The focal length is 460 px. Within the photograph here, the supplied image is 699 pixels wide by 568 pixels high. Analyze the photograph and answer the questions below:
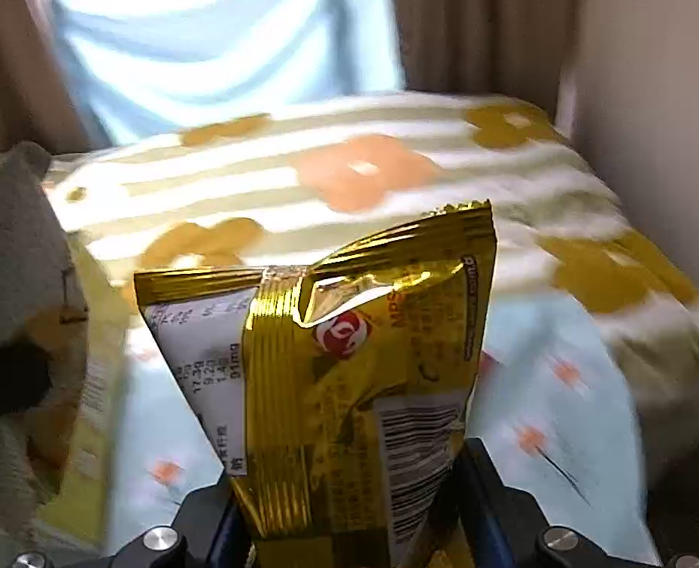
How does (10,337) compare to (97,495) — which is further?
(97,495)

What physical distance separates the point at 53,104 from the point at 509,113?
1418mm

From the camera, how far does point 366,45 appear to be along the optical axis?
1307 mm

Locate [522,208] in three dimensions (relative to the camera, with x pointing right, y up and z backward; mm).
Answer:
(307, 141, -779)

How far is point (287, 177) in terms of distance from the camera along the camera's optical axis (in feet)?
3.029

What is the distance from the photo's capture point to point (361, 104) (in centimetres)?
110.9

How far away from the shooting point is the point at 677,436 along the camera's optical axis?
1.696 ft

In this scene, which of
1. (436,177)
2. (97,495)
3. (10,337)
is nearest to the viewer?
(10,337)

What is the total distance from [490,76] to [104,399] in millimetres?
1354

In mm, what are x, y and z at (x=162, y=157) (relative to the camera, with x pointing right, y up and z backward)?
(-467, 326, -1066)

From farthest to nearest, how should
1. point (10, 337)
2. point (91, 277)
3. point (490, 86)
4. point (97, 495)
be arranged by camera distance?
point (490, 86), point (91, 277), point (97, 495), point (10, 337)

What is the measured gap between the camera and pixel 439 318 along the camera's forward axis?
8.4 centimetres

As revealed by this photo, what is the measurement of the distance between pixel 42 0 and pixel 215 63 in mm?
655

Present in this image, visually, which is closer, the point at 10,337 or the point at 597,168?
the point at 10,337

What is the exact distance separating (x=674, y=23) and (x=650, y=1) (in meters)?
0.099

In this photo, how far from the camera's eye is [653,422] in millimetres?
494

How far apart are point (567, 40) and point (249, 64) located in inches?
37.92

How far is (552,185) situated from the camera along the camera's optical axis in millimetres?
800

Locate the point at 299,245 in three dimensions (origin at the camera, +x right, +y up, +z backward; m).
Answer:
(-0.083, 0.065, -0.775)

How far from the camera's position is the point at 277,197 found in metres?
0.882

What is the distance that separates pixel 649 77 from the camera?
78.7 centimetres

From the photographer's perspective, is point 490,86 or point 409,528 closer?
point 409,528

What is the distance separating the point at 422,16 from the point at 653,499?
4.258ft
